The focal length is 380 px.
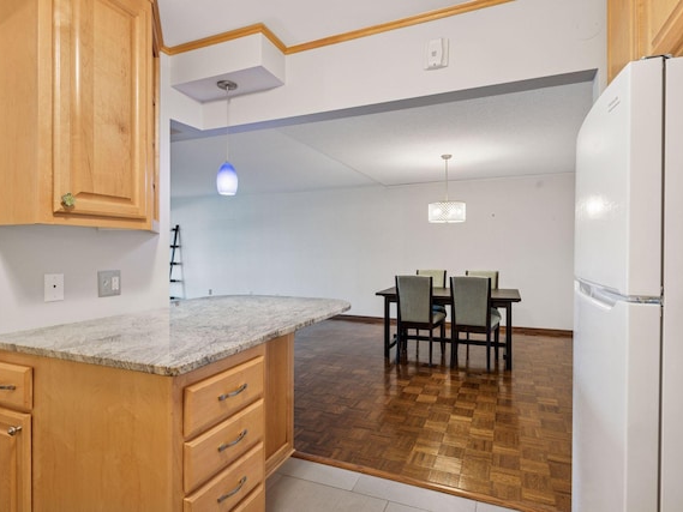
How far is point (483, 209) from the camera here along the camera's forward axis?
5.26 metres

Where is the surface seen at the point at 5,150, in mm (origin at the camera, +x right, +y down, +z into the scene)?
(-1090, -343, 1253)

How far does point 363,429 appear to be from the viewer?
2358 mm

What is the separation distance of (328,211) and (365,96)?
177 inches

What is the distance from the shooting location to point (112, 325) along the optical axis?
1.47 meters

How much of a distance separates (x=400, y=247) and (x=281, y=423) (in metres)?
4.20

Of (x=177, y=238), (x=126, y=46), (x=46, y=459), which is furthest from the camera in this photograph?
(x=177, y=238)

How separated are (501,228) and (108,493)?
16.8 feet

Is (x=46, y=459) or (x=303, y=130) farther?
(x=303, y=130)

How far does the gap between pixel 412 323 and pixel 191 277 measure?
512 centimetres

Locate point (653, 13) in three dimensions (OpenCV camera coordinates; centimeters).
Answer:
(80, -62, 94)

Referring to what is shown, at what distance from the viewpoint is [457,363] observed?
146 inches

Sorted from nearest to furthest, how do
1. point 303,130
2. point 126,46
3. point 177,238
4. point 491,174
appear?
point 126,46 < point 303,130 < point 491,174 < point 177,238

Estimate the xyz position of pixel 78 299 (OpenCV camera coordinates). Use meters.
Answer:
(-1.07, 0.18, 1.56)

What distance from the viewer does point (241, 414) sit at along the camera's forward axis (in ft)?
3.97

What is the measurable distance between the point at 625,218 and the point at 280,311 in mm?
1309

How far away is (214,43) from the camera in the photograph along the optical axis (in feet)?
6.18

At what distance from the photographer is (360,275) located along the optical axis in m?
6.04

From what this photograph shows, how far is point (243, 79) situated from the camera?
6.32 feet

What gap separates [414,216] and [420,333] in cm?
177

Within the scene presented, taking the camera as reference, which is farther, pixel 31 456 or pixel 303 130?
pixel 303 130

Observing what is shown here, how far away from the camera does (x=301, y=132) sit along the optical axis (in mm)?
3167

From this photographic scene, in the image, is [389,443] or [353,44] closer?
[353,44]
